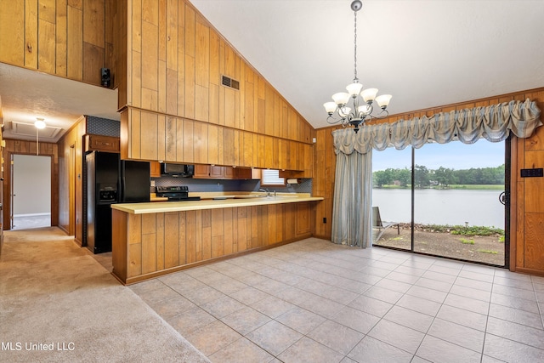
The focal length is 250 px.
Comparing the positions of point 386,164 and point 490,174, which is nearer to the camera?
point 490,174

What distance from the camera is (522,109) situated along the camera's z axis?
3.41 metres

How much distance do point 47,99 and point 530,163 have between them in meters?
7.19

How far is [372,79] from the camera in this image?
3982 millimetres

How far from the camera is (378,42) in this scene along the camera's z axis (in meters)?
3.42

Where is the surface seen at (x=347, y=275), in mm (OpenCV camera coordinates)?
(1020, 1279, 3430)

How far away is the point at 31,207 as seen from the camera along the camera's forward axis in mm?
9141

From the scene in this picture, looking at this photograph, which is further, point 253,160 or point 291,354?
point 253,160

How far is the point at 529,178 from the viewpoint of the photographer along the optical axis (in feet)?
11.5

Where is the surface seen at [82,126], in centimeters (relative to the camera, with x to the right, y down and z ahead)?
(-376, -109, 500)

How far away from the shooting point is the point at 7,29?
276cm

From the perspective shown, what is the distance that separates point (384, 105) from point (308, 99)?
7.67 ft

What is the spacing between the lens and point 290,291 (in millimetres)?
2924

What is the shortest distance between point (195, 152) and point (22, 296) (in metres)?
2.49

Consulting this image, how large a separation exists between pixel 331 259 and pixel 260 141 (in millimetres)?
2410

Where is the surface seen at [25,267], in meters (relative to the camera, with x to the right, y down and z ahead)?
(-3.56, 1.24, 3.64)

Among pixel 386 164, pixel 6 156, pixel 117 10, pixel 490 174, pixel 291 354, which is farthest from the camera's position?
pixel 6 156

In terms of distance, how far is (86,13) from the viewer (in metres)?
3.38

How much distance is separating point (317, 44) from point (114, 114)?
3831 millimetres

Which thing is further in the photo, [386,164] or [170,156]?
[386,164]

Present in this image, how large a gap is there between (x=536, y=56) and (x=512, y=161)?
1379mm

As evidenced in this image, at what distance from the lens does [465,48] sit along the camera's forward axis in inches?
126

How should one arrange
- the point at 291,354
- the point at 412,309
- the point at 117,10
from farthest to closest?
the point at 117,10 > the point at 412,309 > the point at 291,354
